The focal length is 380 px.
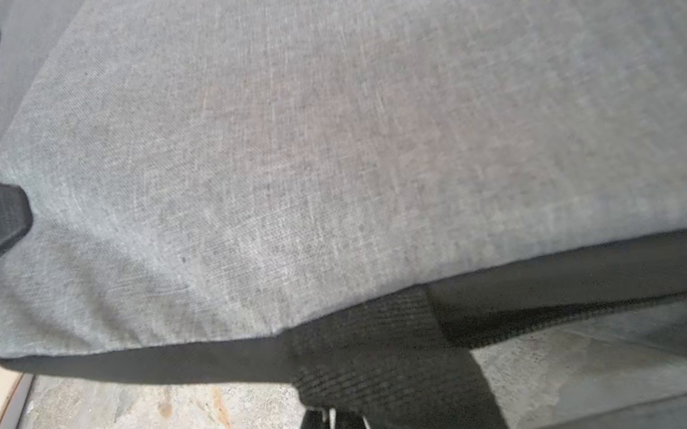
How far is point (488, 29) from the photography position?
10.8 centimetres

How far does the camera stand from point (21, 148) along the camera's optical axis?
0.16 metres

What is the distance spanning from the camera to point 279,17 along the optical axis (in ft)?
0.45

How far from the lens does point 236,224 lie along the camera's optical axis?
0.358 ft

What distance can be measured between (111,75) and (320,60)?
0.10m

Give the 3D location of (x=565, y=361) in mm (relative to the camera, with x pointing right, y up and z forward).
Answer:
(85, -52, 151)

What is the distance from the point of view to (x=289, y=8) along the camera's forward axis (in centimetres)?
13.9

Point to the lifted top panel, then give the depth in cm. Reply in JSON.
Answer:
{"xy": [392, 79], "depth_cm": 11.1}

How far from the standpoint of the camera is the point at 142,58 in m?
0.15

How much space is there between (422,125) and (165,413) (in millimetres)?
233

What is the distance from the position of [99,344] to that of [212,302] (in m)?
0.05

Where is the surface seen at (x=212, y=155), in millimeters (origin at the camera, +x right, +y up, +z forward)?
(-42, 18, 121)

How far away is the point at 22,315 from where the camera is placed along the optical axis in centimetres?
14.0

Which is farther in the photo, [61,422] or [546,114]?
[61,422]

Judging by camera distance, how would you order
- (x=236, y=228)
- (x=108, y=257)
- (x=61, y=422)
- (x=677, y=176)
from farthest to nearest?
1. (x=61, y=422)
2. (x=108, y=257)
3. (x=236, y=228)
4. (x=677, y=176)

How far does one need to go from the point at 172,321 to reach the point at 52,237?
6.8 cm

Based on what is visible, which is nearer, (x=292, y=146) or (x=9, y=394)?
(x=292, y=146)

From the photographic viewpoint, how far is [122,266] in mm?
127
